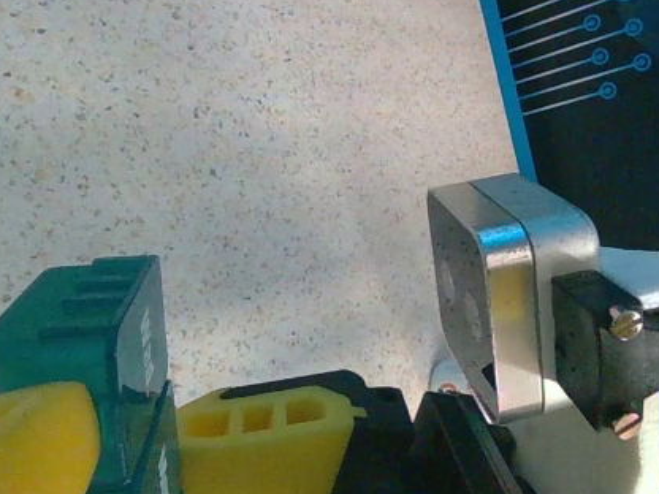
How far into the scene is the point at (642, 293), counting from the camera?
1) 0.10 meters 2) 0.20 meters
-> 1
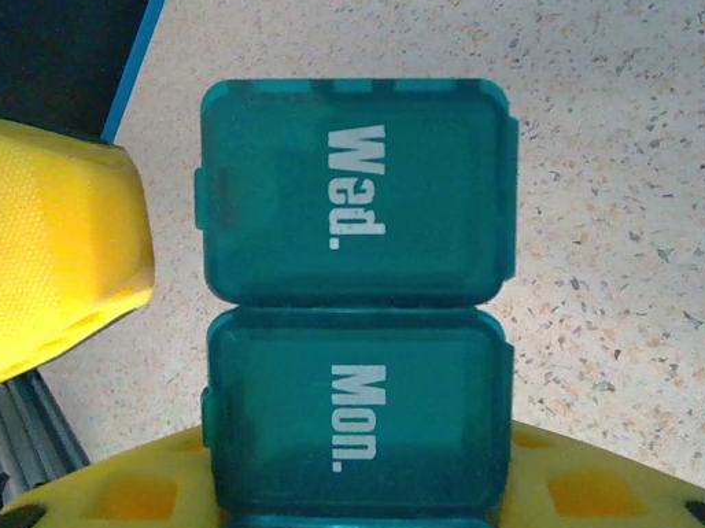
How far into the scene is the point at (531, 406), counting from the camera?
1) 0.45 meters 2) 0.20 meters 3) 0.97 meters
-> 2
